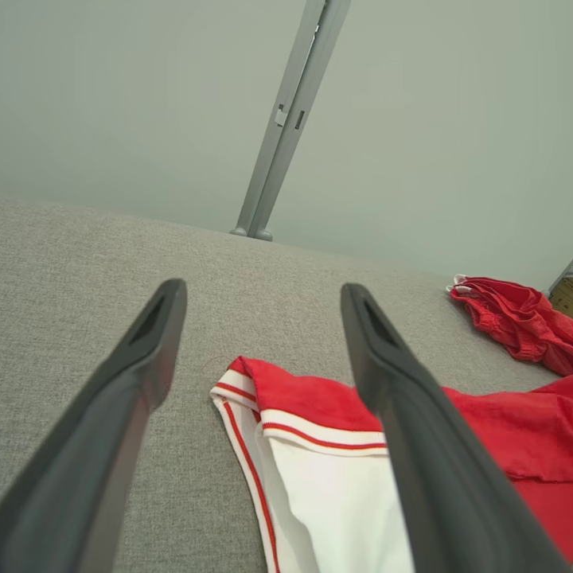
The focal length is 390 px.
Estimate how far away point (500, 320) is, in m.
0.458
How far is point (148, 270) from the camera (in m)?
0.365
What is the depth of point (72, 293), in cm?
30.8
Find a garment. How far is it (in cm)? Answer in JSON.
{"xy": [515, 315], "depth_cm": 45.0}
